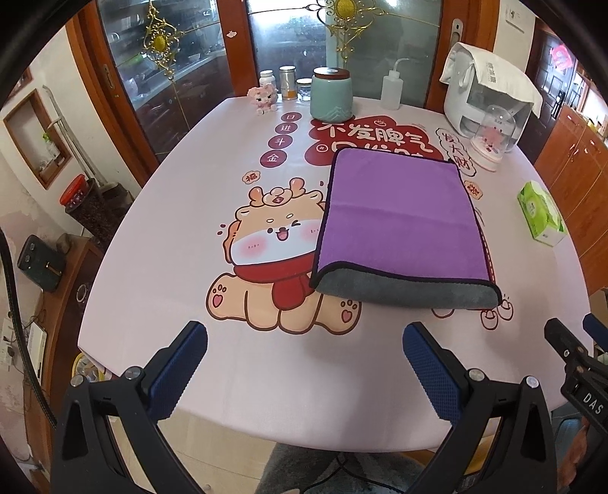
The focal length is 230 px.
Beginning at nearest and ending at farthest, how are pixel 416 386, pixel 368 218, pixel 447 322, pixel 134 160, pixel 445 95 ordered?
1. pixel 416 386
2. pixel 447 322
3. pixel 368 218
4. pixel 445 95
5. pixel 134 160

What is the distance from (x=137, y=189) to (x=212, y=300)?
137.7 centimetres

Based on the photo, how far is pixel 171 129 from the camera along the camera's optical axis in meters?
0.920

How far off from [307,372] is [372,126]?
1.883ft

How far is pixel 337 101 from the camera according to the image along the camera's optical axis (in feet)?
1.529

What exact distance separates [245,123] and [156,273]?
461mm

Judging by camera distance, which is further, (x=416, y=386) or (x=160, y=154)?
(x=160, y=154)

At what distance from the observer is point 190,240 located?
0.363 metres

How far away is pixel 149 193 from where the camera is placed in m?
0.442

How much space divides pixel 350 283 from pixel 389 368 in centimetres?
12.1

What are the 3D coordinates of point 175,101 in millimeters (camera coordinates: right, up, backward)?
(-578, 712, -774)

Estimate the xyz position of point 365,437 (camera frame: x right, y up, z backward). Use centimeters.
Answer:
(7.5, -21.3, -20.9)

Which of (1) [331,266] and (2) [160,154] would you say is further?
(2) [160,154]

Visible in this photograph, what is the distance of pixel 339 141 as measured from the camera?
48.0 centimetres

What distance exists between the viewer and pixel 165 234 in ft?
1.229

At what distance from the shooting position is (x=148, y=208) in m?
0.416

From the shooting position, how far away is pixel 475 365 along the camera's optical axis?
0.234 metres

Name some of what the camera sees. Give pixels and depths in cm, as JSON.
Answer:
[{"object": "pink printed table", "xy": [171, 243], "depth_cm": 36.3}, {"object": "purple towel", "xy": [402, 212], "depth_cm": 36.3}]
